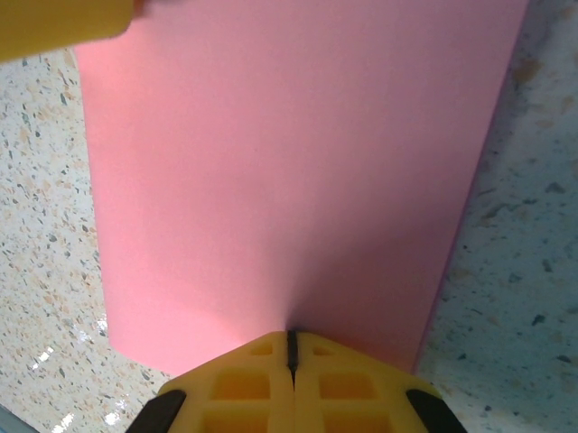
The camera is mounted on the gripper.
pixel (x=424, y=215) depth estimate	0.068 m
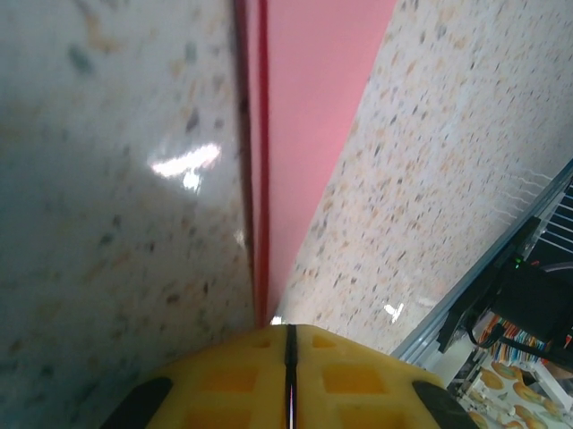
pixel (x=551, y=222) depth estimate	0.586 m
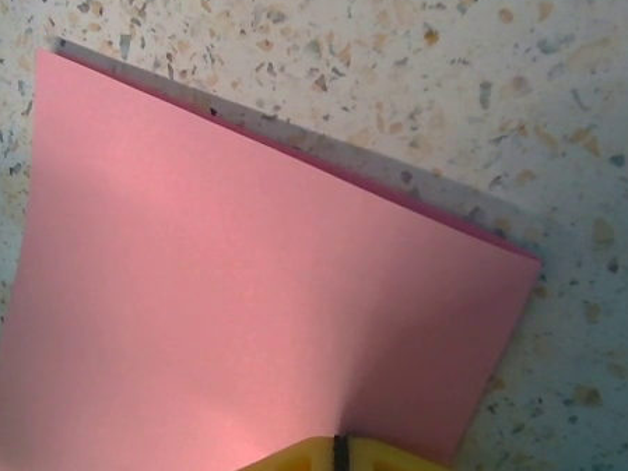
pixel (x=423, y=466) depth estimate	0.076 m
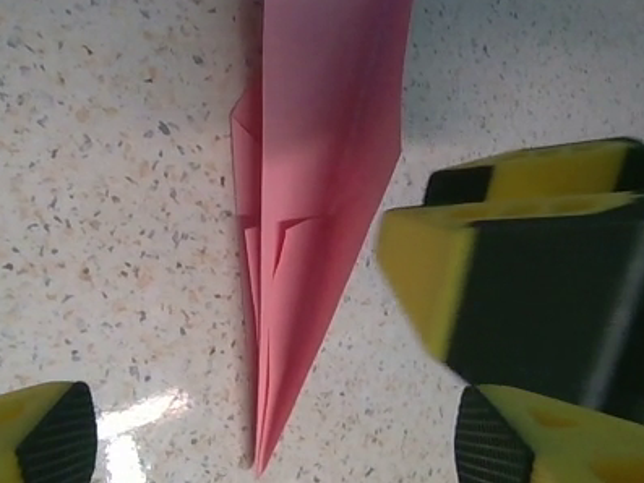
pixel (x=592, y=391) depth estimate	0.143 m
